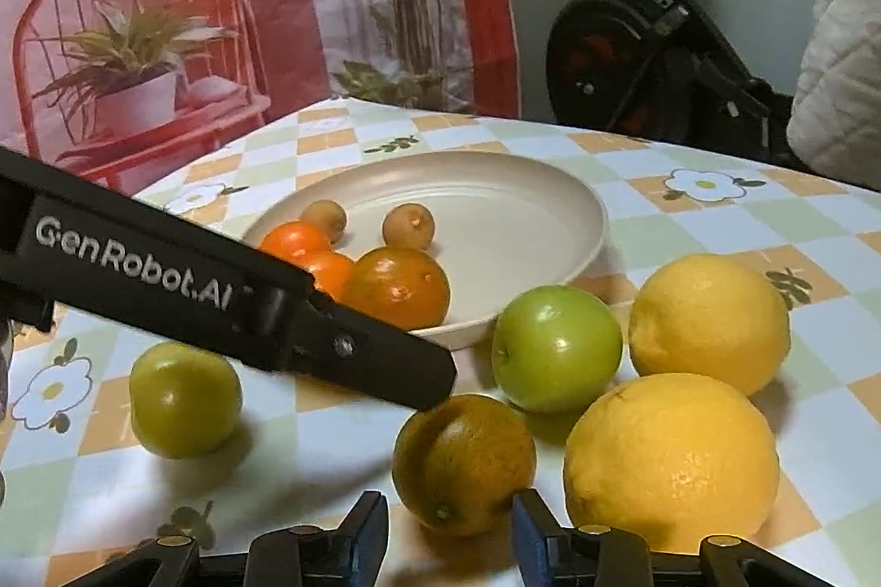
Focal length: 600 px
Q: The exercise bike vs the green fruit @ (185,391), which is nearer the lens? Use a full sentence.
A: Looking at the exercise bike and the green fruit @ (185,391), what sits nearer the lens is the green fruit.
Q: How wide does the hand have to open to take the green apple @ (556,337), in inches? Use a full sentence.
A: The true width of the green apple @ (556,337) is 1.8 in.
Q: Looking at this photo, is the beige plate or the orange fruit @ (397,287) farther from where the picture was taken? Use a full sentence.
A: Comparing the beige plate with the orange fruit @ (397,287), the object at greater depth is the beige plate.
